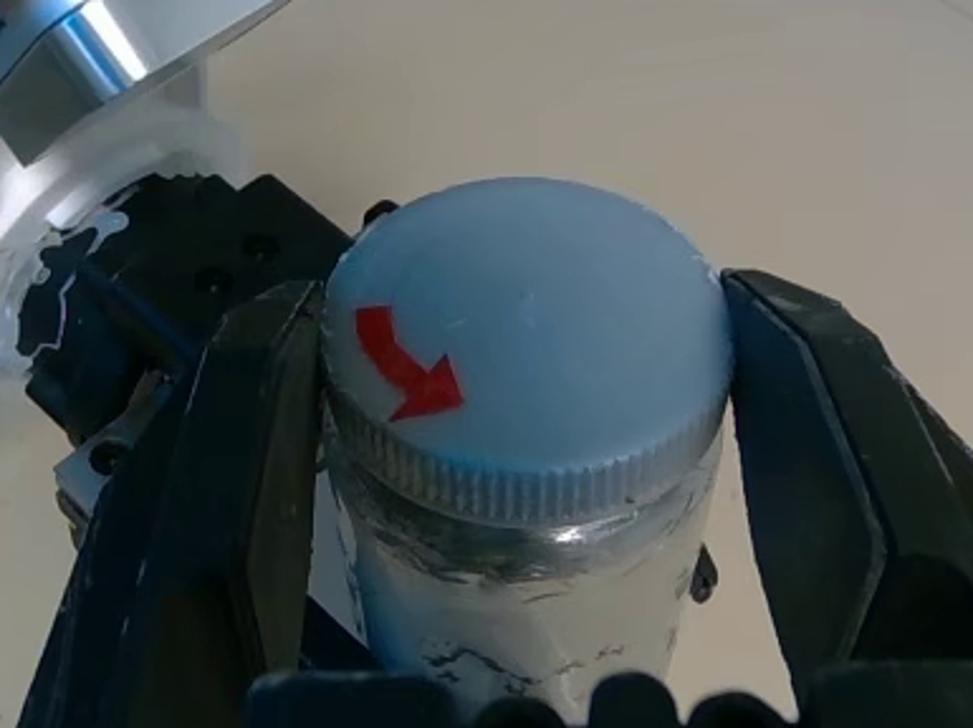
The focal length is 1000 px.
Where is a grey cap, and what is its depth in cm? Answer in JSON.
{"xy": [526, 339], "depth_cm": 10.9}
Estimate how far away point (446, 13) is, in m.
0.462
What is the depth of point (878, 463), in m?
0.087
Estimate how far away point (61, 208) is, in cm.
18.3
